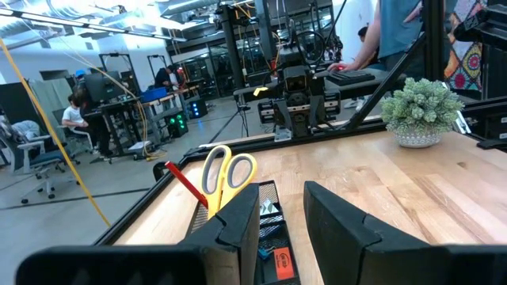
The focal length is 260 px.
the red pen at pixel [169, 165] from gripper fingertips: 22.1 centimetres
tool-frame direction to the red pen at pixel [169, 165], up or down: down
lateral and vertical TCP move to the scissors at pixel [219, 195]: left by 5.5 centimetres; down by 10.8 centimetres
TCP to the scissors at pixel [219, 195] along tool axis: 17.5 centimetres
